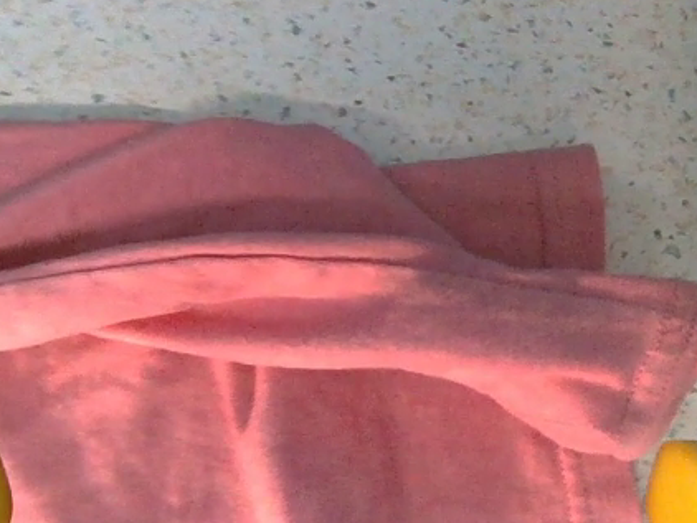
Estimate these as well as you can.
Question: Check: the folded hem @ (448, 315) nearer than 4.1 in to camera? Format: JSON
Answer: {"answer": false}

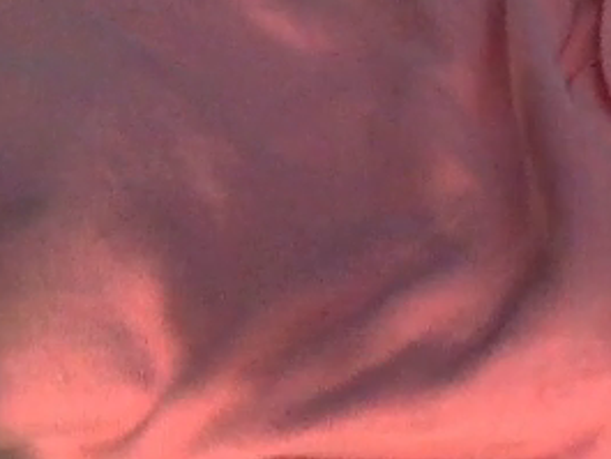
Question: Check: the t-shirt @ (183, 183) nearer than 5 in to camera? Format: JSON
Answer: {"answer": false}

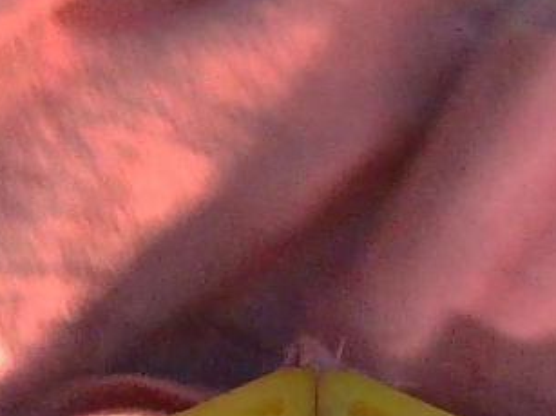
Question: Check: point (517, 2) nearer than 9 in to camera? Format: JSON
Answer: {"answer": true}

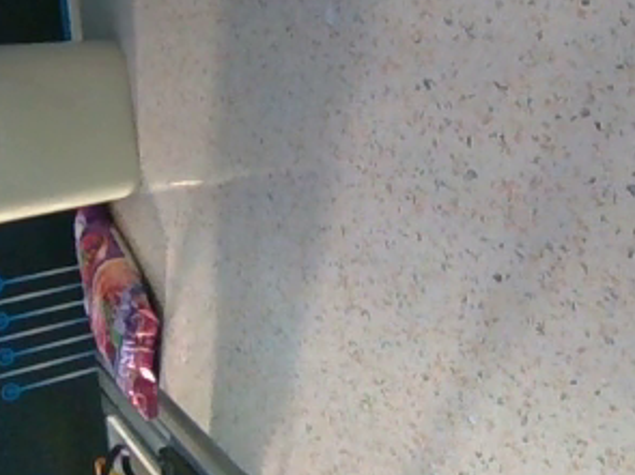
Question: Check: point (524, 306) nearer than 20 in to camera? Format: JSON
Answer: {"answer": true}

